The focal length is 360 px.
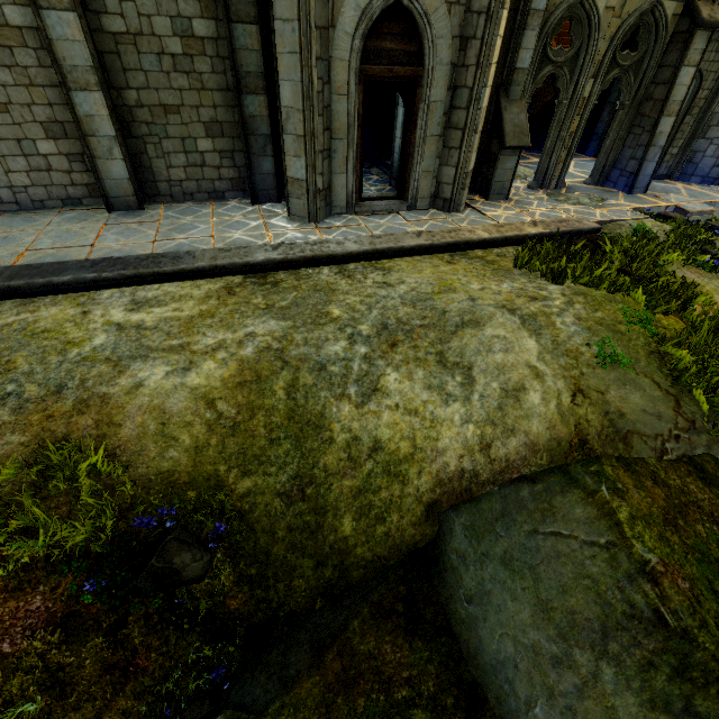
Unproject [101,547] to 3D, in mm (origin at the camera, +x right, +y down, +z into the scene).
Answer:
(-2496, 1822, 3480)

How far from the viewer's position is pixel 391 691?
326cm

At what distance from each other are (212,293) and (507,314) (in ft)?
15.3

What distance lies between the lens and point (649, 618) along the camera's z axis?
2.45 metres

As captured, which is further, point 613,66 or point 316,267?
point 613,66

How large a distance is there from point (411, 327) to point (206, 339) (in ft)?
9.76

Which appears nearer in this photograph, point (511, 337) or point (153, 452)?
point (153, 452)

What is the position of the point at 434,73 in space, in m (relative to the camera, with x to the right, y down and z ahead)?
(1.54, -5.87, 7.39)

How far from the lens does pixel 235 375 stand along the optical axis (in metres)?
4.74

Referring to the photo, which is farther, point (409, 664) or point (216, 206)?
point (216, 206)

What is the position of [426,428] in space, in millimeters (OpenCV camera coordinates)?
(831, 859, 4469)

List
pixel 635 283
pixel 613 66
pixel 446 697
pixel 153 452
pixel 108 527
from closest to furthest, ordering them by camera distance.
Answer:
pixel 446 697 < pixel 108 527 < pixel 153 452 < pixel 635 283 < pixel 613 66

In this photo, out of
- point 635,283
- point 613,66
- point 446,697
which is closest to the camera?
point 446,697

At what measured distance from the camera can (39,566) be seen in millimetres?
3330

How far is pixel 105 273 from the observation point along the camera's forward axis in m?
5.84

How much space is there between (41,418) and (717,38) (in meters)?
17.8

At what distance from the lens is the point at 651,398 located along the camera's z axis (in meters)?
4.40

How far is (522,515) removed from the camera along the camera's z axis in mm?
3291

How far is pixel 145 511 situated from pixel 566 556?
13.1 feet

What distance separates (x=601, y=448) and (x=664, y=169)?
45.1 feet

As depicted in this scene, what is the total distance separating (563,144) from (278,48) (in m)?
8.28

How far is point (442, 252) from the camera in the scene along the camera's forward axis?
765 centimetres

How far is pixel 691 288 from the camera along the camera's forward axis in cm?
678
